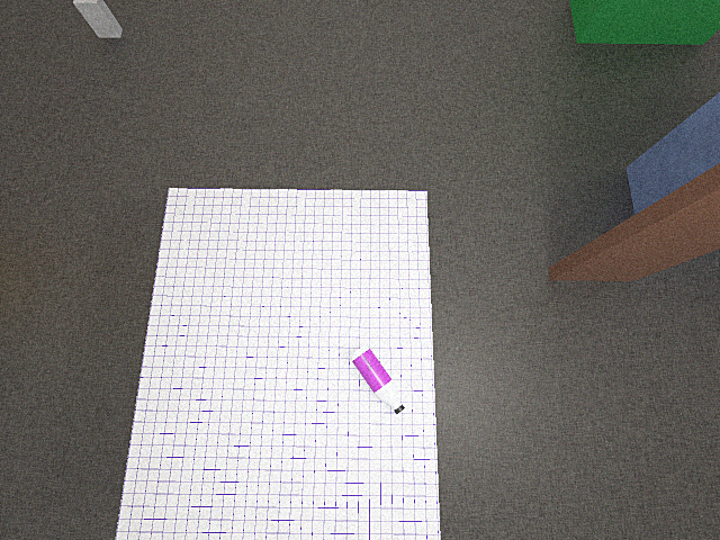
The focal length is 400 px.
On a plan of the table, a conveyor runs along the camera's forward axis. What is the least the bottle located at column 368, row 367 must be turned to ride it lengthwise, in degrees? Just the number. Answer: 36
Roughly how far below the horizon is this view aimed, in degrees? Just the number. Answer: 74
